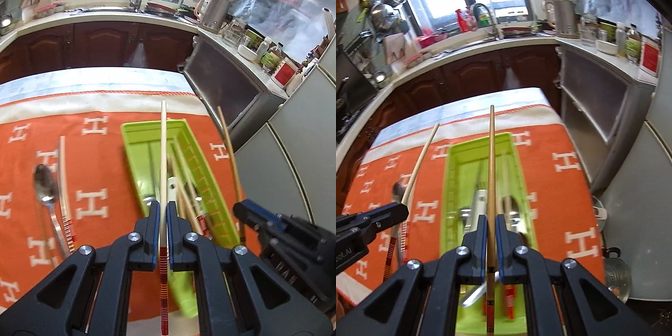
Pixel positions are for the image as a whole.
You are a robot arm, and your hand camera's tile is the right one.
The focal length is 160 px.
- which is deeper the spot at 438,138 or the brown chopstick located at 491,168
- the spot at 438,138
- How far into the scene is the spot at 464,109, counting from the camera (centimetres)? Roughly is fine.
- 46 centimeters
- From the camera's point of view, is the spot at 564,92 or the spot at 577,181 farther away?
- the spot at 564,92
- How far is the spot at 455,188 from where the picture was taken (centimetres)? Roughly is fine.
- 26 centimeters
